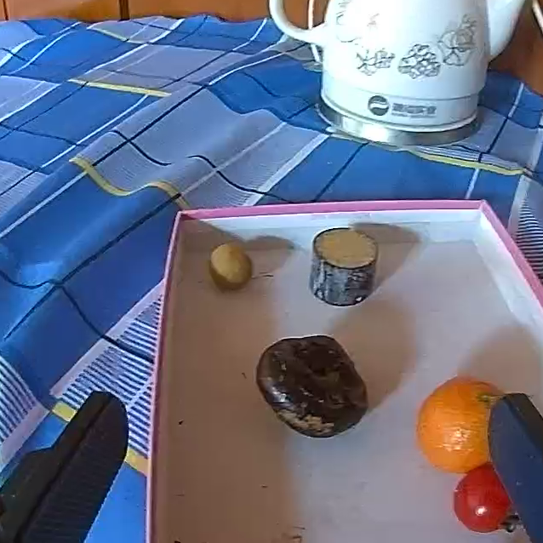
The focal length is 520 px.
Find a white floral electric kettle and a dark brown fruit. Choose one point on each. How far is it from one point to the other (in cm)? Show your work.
White floral electric kettle: at (407, 37), depth ≈ 38.1 cm
Dark brown fruit: at (312, 387), depth ≈ 20.3 cm
Gap in the image plane ≈ 23.5 cm
Depth gap = 38.1 - 20.3 = 17.8 cm
Total distance = √(gap in the image plane² + depth gap²) = √(23.5² + 17.8²) = 29.5 cm
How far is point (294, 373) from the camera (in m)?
0.205
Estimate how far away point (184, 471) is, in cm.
19.9
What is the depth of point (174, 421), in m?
0.214
